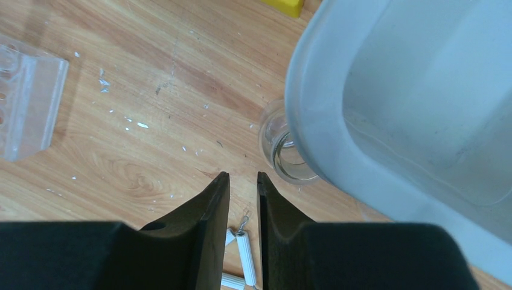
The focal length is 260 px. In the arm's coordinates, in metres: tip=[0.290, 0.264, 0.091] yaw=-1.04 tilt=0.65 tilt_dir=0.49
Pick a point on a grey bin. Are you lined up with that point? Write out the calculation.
Grey bin: at (361, 121)
Going straight down, the gripper lands at: (244, 148)
Gap right in the picture ≈ 0.096 m
Gap up in the picture ≈ 0.023 m
Picture right, in the arm's axes = (cos(yaw), sin(yaw)) = (cos(-1.04), sin(-1.04)) = (0.506, -0.862)
Picture up, in the arm's axes = (-sin(yaw), cos(yaw)) = (0.862, 0.506)
Move = gap right · picture right + gap up · picture up = 0.096 · (0.506, -0.862) + 0.023 · (0.862, 0.506) = (0.068, -0.071) m
Target = tip + move = (0.290, 0.264) + (0.068, -0.071) = (0.358, 0.193) m
Distance to move = √(0.068² + (-0.071)²) = 0.098 m
Lined up (within 0.02 m)? 0.098 ≥ 0.02, so no
